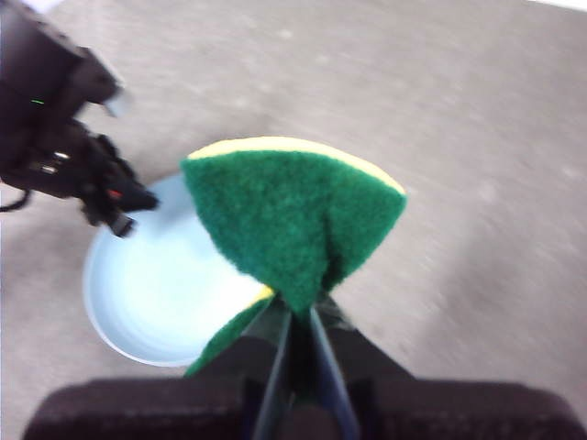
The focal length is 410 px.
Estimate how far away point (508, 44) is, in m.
0.529
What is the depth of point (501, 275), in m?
0.377
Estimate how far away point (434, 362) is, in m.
0.348
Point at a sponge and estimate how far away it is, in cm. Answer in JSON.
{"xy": [296, 210], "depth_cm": 11.6}
